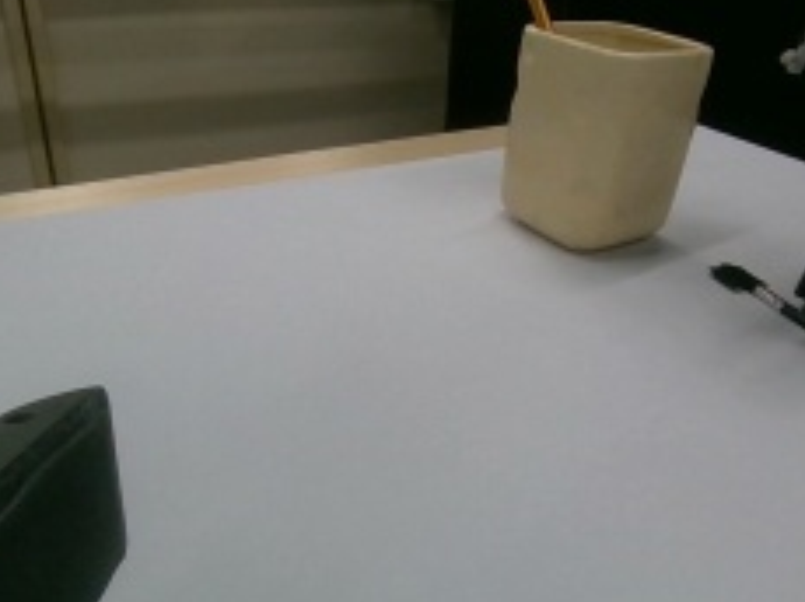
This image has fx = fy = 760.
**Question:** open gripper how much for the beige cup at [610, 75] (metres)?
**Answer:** 0.097

